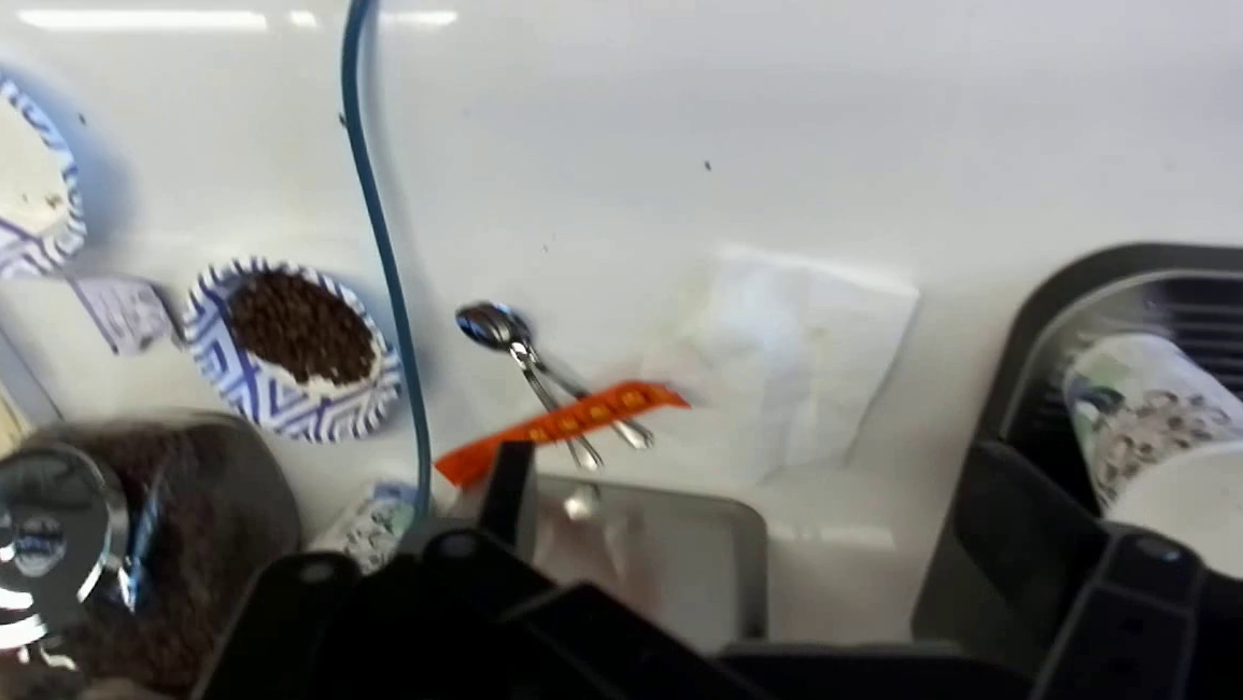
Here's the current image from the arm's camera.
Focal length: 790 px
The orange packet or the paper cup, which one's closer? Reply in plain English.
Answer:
Looks like the paper cup.
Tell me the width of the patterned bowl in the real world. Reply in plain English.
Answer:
My estimate is 153 millimeters.
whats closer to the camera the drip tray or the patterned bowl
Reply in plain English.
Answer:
The closer one is the drip tray.
